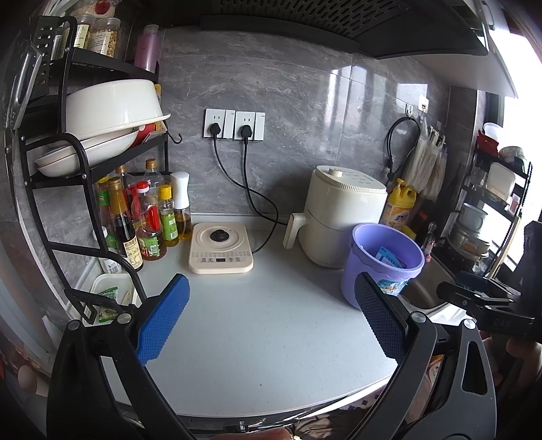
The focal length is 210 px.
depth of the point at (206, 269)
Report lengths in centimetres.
It's roughly 49.0 centimetres from the lens.
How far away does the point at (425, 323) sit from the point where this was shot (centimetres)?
6.0 centimetres or so.
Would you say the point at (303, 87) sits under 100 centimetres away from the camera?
Yes.
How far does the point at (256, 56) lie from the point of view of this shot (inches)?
Close to 18.5 inches.
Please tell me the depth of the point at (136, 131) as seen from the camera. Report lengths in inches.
The point at (136, 131) sits about 10.6 inches away.
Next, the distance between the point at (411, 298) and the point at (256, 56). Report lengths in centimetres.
Roughly 104.3 centimetres.
